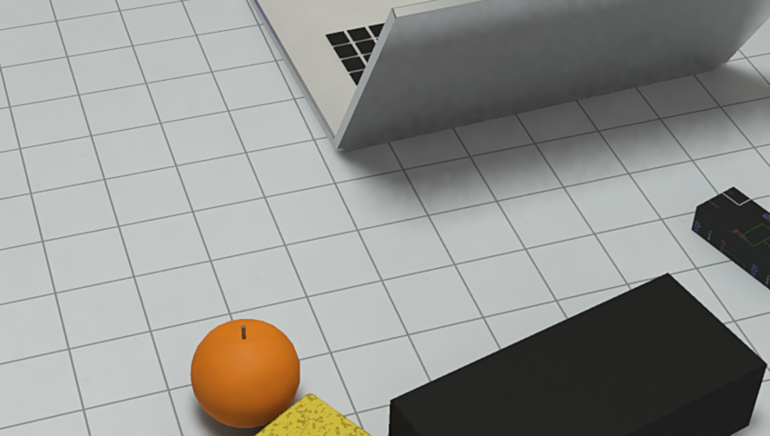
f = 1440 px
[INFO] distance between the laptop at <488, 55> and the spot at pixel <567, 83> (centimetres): 12.7
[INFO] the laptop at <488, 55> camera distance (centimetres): 100.7
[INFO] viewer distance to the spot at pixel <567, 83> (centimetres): 111.4
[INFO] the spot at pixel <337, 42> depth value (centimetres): 118.6
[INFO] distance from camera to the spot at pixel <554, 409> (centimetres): 83.8
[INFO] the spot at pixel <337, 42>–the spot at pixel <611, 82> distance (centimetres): 22.6
